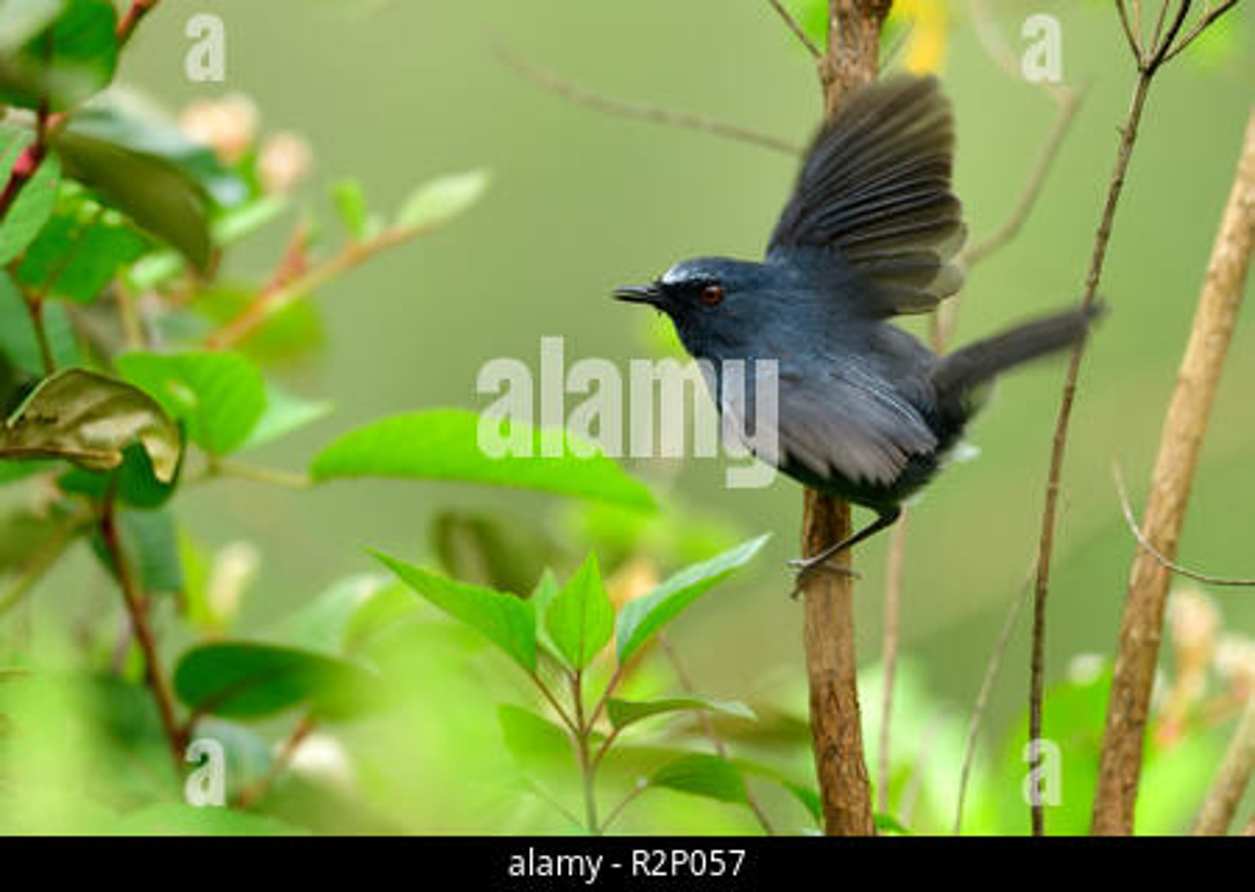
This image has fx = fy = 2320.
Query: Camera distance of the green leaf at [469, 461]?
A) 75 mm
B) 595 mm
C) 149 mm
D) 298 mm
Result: B
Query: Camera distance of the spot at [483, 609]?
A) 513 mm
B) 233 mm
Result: A
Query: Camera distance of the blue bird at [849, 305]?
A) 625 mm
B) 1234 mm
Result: A
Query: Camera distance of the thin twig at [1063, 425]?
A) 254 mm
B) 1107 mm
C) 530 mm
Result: C
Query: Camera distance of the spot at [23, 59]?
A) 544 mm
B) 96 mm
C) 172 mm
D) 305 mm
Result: A
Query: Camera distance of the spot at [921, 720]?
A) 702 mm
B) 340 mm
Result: A
